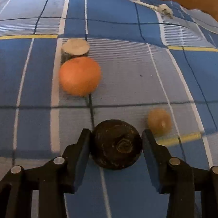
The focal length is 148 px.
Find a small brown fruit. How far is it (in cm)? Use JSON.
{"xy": [159, 121], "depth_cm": 13.6}
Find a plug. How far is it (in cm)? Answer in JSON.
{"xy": [165, 10], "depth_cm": 28.2}
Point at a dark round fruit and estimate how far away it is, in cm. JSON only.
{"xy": [116, 143], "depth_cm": 10.0}
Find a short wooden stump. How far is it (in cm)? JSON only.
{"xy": [75, 50], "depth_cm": 15.2}
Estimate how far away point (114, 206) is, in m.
0.10
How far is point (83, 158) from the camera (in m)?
0.08
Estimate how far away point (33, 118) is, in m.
0.12
